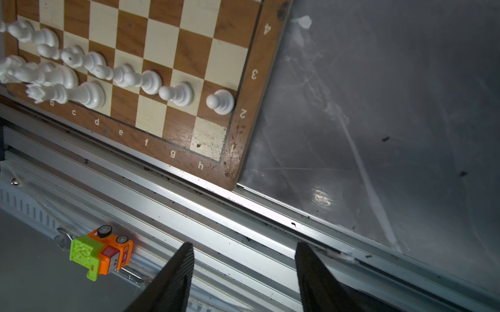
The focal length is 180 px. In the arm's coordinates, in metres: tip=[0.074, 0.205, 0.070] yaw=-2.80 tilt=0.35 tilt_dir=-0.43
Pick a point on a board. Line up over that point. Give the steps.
Board: at (209, 43)
Going straight down, the gripper lands at: (260, 197)
Offset right in the picture ≈ -0.035 m
Offset up in the picture ≈ 0.112 m
Picture right, in the arm's axes = (cos(yaw), sin(yaw)) = (cos(-2.80), sin(-2.80)) = (-0.942, -0.335)
Picture up, in the arm's axes = (-sin(yaw), cos(yaw)) = (0.335, -0.942)
Move = offset right × picture right + offset up × picture up = -0.035 × (-0.942, -0.335) + 0.112 × (0.335, -0.942) = (0.070, -0.094) m
Target = tip + move = (0.074, 0.205) + (0.070, -0.094) = (0.144, 0.111) m
Length of the move = √(0.070² + (-0.094)²) = 0.117 m
Lined up already (within 0.02 m)? 0.117 ≥ 0.02, so no
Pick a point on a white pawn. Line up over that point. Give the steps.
White pawn: at (221, 100)
Going straight down, the gripper lands at: (260, 197)
Offset right in the picture ≈ -0.024 m
Offset up in the picture ≈ 0.075 m
Picture right, in the arm's axes = (cos(yaw), sin(yaw)) = (cos(-2.80), sin(-2.80)) = (-0.942, -0.335)
Picture up, in the arm's axes = (-sin(yaw), cos(yaw)) = (0.335, -0.942)
Move = offset right × picture right + offset up × picture up = -0.024 × (-0.942, -0.335) + 0.075 × (0.335, -0.942) = (0.048, -0.063) m
Target = tip + move = (0.074, 0.205) + (0.048, -0.063) = (0.122, 0.142) m
Length of the move = √(0.048² + (-0.063)²) = 0.079 m
Lined up already (within 0.02 m)? 0.079 ≥ 0.02, so no
